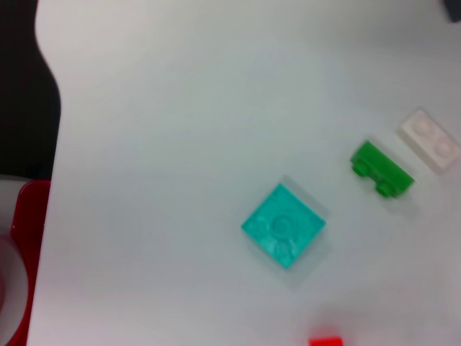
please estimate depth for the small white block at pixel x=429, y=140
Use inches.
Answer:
9.4
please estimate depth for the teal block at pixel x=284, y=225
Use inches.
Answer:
8.9
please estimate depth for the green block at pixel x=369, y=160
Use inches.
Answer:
9.0
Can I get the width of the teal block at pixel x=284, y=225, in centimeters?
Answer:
3.2
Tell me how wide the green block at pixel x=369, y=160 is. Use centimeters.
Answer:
1.4
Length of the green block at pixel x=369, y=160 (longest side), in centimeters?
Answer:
3.1
